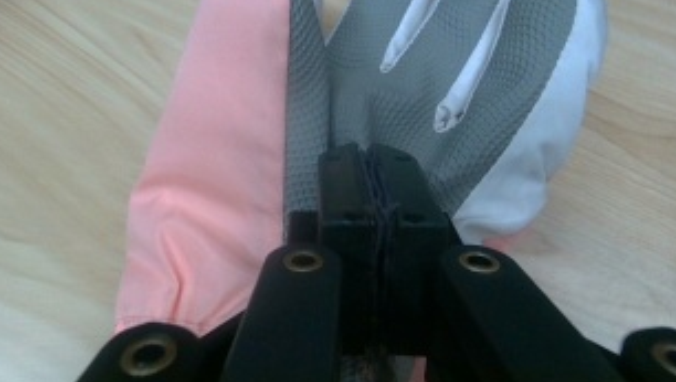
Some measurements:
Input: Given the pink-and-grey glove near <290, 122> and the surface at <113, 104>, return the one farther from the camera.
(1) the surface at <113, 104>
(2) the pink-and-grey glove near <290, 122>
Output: 1
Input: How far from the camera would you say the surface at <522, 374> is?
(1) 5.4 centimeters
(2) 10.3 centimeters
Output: 1
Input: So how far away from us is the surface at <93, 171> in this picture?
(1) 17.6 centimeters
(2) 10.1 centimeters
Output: 1
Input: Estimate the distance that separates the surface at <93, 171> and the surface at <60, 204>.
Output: 1.6 centimeters.
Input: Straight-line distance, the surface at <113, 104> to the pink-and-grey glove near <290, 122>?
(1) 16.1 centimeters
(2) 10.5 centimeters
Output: 2
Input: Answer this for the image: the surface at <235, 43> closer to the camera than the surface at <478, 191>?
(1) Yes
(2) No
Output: 2
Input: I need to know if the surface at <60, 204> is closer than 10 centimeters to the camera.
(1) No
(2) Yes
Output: 1
